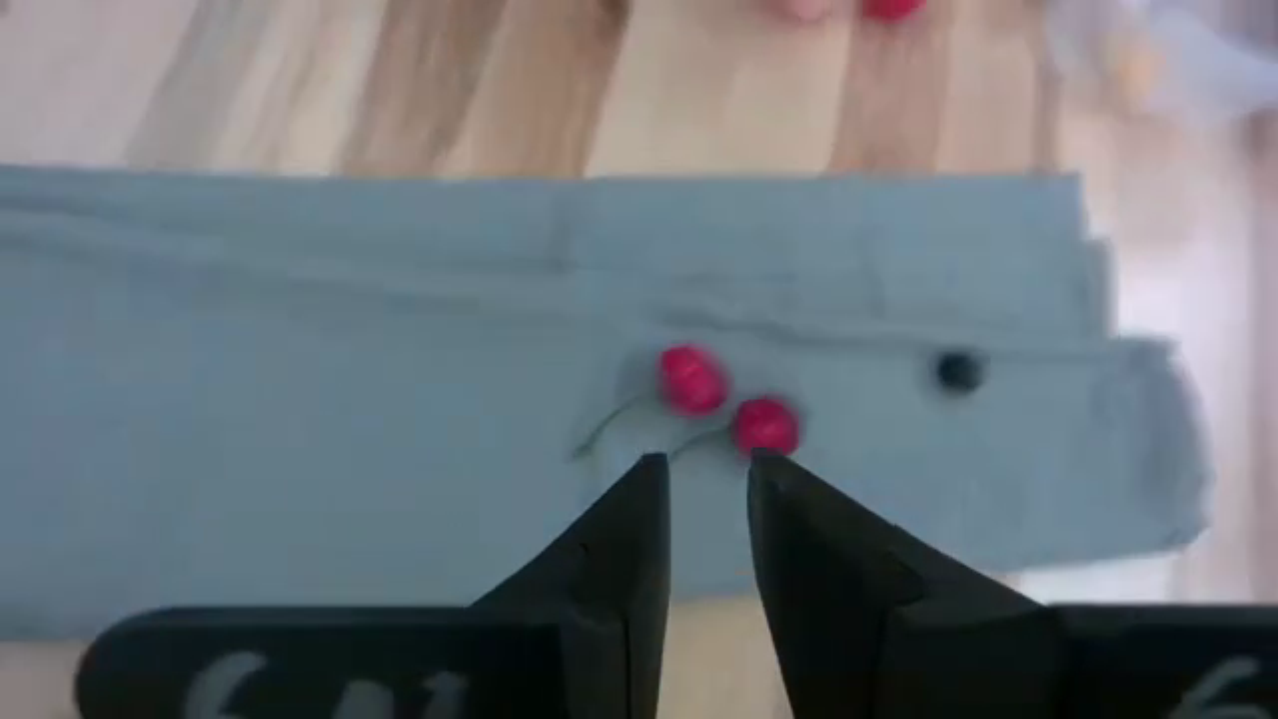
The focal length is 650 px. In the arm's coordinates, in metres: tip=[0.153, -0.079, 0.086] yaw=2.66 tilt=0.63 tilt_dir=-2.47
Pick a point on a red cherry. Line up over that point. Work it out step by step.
Red cherry: at (765, 422)
Where the gripper would land: (596, 493)
Error right in the picture ≈ 0.053 m
Error up in the picture ≈ 0.022 m
Picture right, in the arm's axes = (cos(yaw), sin(yaw)) = (cos(2.66), sin(2.66)) = (-0.886, 0.463)
Picture up, in the arm's axes = (-sin(yaw), cos(yaw)) = (-0.463, -0.886)
Move = error right × picture right + error up × picture up = 0.053 × (-0.886, 0.463) + 0.022 × (-0.463, -0.886) = (-0.057, 0.005) m
Goal = tip + move = (0.153, -0.079) + (-0.057, 0.005) = (0.096, -0.074) m
Length of the move = √((-0.057)² + 0.005²) = 0.057 m
Already lined up (within 0.02 m)? 0.057 ≥ 0.02, so no
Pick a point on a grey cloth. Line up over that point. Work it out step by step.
Grey cloth: at (322, 360)
Where the gripper would land: (596, 493)
Error right in the picture ≈ -0.081 m
Error up in the picture ≈ 0.038 m
Picture right, in the arm's axes = (cos(yaw), sin(yaw)) = (cos(2.66), sin(2.66)) = (-0.886, 0.463)
Picture up, in the arm's axes = (-sin(yaw), cos(yaw)) = (-0.463, -0.886)
Move = error right × picture right + error up × picture up = -0.081 × (-0.886, 0.463) + 0.038 × (-0.463, -0.886) = (0.054, -0.071) m
Goal = tip + move = (0.153, -0.079) + (0.054, -0.071) = (0.207, -0.150) m
Length of the move = √(0.054² + (-0.071)²) = 0.089 m
Already lined up (within 0.02 m)? 0.089 ≥ 0.02, so no
